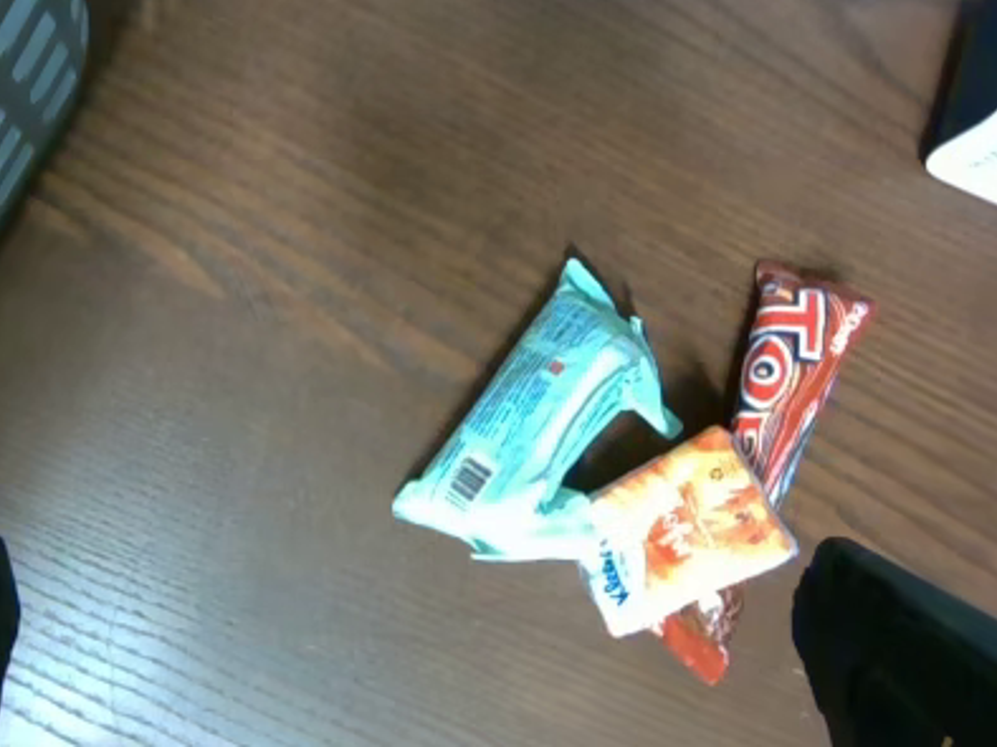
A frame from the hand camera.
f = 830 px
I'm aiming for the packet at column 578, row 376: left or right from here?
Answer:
Right, that's it.
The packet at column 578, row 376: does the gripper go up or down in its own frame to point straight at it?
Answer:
Move the gripper down.
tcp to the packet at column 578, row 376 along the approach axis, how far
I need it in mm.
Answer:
Still 198 mm.
